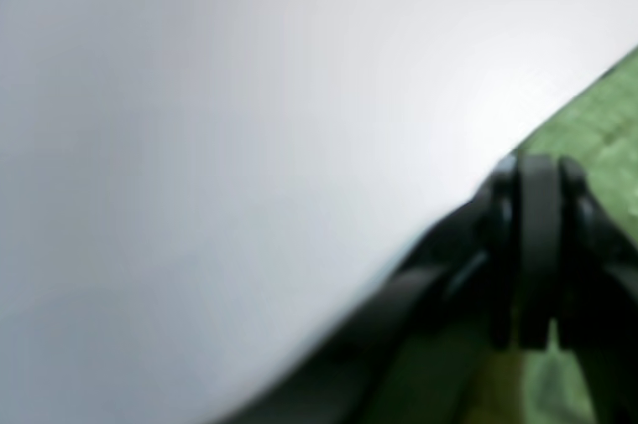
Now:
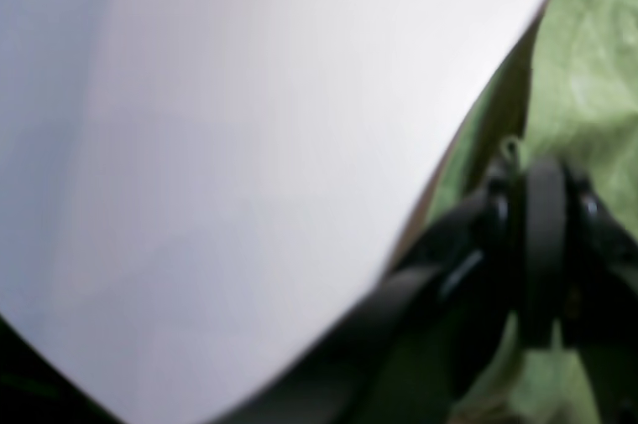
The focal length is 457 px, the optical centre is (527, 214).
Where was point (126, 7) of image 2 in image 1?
out of view
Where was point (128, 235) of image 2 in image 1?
out of view
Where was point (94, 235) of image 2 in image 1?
out of view
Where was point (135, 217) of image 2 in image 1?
out of view
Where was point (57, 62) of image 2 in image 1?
out of view
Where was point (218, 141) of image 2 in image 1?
out of view
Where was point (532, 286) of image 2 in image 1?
on the gripper
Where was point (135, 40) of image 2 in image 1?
out of view
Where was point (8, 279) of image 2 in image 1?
out of view
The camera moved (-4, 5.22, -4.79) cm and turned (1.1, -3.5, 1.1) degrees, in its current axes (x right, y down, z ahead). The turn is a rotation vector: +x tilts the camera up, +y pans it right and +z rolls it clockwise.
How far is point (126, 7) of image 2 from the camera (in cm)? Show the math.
Same point in image 1: out of view, so can't triangulate
Estimated depth ≈ 13.8 cm
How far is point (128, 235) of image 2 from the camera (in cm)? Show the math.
Same point in image 1: out of view, so can't triangulate
Estimated depth ≈ 12.7 cm
